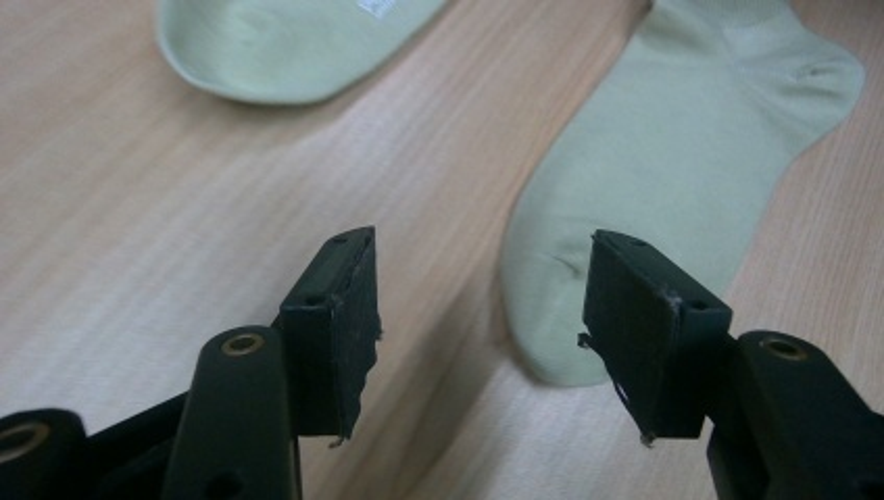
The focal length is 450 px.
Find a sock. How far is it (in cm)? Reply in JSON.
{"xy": [728, 88], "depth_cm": 17.8}
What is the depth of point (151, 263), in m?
0.134
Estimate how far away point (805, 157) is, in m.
0.178
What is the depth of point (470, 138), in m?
0.161
